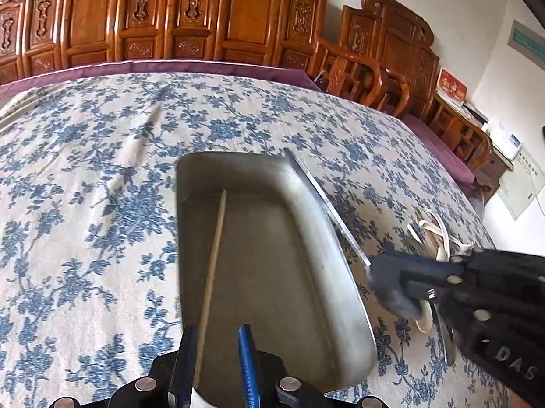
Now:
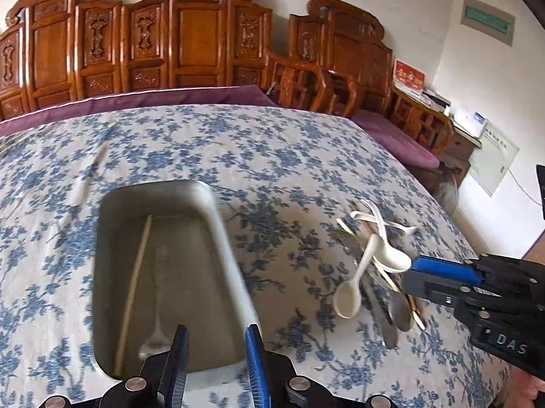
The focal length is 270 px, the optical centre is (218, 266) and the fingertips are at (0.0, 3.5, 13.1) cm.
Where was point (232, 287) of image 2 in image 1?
[331, 288]
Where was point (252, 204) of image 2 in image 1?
[330, 196]
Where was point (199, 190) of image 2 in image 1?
[287, 168]
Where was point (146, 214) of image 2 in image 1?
[221, 189]
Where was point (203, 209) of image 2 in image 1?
[291, 191]
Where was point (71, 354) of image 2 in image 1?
[126, 356]
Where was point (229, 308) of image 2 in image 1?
[321, 312]
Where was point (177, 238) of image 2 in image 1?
[256, 222]
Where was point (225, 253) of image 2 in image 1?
[325, 246]
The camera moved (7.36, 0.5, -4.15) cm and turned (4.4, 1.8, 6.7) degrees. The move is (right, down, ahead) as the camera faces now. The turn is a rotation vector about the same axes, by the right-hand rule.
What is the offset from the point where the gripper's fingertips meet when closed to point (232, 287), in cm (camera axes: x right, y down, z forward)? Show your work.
Same point in image 1: (331, 288)
Lens distortion: small
Corrected for the turn = (331, 288) rotated by (-4.4, -1.8, -6.7) degrees = (325, 296)
Disparity in x = 325 - 232 = 93 px
Pixels from centre = 325 - 218 = 107 px
Depth = (focal length × move right - pixels from centre × move ahead) / disparity = (270 × 7.36 - 107 × (-4.15)) / 93 = (1987.2 - (-444.05)) / 93 = 2431.25 / 93 = 26.1 cm
Right of the camera = (x - centre x) × depth / focal length = (232 - 218) × 26.1 / 270 = 1.4 cm
Down from the camera = (y - centre y) × depth / focal length = (287 - 266) × 26.1 / 270 = 2.0 cm
Offset = (right, down, depth) - fingertips = (1.4, 2.0, 26.1) - (0.0, 3.5, 13.1) = (1.4, -1.5, 13.0) cm
Is that point where the fingertips would close? no
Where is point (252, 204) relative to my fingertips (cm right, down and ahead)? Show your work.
Same point in image 1: (330, 196)
Lens distortion: too large to triangulate
Depth by eye ≈ 35.9 cm
Right of the camera ≈ 4.7 cm
Down from the camera ≈ -8.4 cm
Offset = (right, down, depth) - fingertips = (4.7, -8.4, 35.9) - (0.0, 3.5, 13.1) = (4.7, -11.9, 22.8) cm
Is that point where the fingertips would close? no
